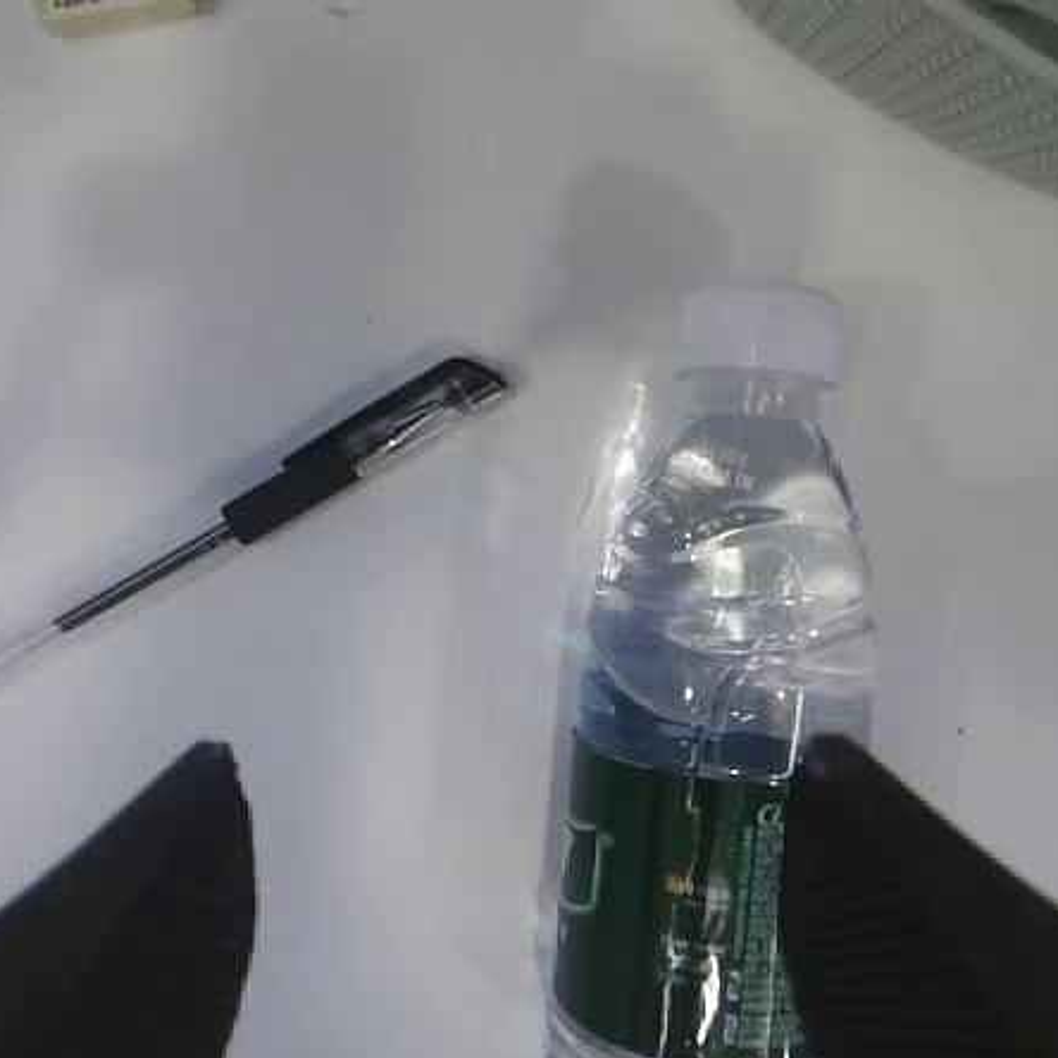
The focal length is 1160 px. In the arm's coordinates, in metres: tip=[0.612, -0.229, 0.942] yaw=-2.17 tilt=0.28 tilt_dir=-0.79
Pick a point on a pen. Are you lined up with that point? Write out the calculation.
Pen: at (394, 427)
Going straight down, the gripper lands at: (468, 538)
Error right in the image ≈ -0.017 m
Error up in the image ≈ 0.026 m
Image right, in the arm's axes = (cos(yaw), sin(yaw)) = (cos(-2.17), sin(-2.17)) = (-0.564, -0.826)
Image up, in the arm's axes = (-sin(yaw), cos(yaw)) = (0.826, -0.564)
Move = error right * image right + error up * image up = -0.017 * (-0.564, -0.826) + 0.026 * (0.826, -0.564) = (0.031, -0.001) m
New position = tip + move = (0.612, -0.229) + (0.031, -0.001) = (0.643, -0.230) m
Distance to move = sqrt(0.031^2 + (-0.001)^2) = 0.031 m
Lined up (within 0.02 m)? 0.031 >= 0.02, so no
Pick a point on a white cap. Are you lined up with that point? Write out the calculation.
White cap: at (782, 327)
Going straight down, the gripper lands at: (468, 538)
Error right in the image ≈ 0.061 m
Error up in the image ≈ 0.048 m
Image right, in the arm's axes = (cos(yaw), sin(yaw)) = (cos(-2.17), sin(-2.17)) = (-0.564, -0.826)
Image up, in the arm's axes = (-sin(yaw), cos(yaw)) = (0.826, -0.564)
Move = error right * image right + error up * image up = 0.061 * (-0.564, -0.826) + 0.048 * (0.826, -0.564) = (0.005, -0.077) m
New position = tip + move = (0.612, -0.229) + (0.005, -0.077) = (0.617, -0.306) m
Distance to move = sqrt(0.005^2 + (-0.077)^2) = 0.077 m
Lined up (within 0.02 m)? 0.077 >= 0.02, so no
